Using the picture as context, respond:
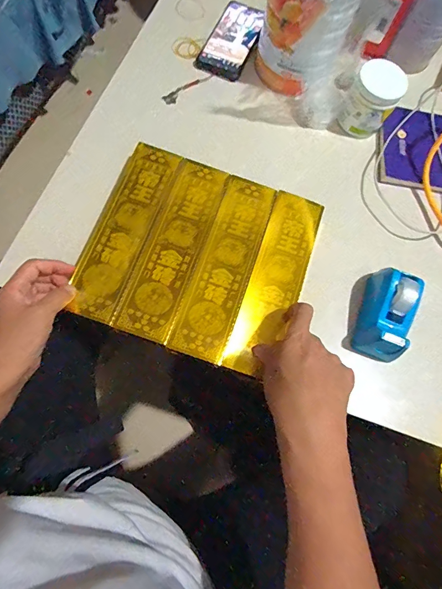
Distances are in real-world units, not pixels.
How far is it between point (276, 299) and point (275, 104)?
35.0 cm

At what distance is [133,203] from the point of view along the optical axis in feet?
1.523

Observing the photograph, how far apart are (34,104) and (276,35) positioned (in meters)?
0.827

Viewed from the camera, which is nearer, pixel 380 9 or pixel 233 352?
pixel 233 352

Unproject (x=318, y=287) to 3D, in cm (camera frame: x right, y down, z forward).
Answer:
(13.7, -1.1, 50.0)

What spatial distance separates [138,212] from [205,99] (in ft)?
0.820

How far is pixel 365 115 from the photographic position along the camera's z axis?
0.532m

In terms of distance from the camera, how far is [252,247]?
46.1 cm

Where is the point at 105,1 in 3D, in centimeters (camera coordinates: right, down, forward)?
(-36.0, -91.3, 110.8)

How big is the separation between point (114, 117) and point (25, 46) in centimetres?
64.9

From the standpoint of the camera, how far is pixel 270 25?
524mm

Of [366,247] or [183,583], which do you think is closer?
[183,583]

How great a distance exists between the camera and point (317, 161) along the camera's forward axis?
22.05 inches

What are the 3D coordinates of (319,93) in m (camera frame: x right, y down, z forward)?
(0.151, -0.310, 0.547)

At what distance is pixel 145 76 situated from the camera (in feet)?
1.853

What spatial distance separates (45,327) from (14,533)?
0.186m

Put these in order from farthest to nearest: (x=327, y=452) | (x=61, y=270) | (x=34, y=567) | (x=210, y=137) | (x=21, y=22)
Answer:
(x=21, y=22) → (x=210, y=137) → (x=61, y=270) → (x=327, y=452) → (x=34, y=567)

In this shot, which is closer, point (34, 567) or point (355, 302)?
point (34, 567)

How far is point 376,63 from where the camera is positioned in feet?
1.662

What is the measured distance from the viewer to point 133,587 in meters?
0.239

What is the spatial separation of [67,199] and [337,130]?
16.97 inches

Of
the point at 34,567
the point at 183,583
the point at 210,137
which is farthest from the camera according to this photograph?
the point at 210,137

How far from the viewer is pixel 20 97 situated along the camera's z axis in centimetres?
98.5
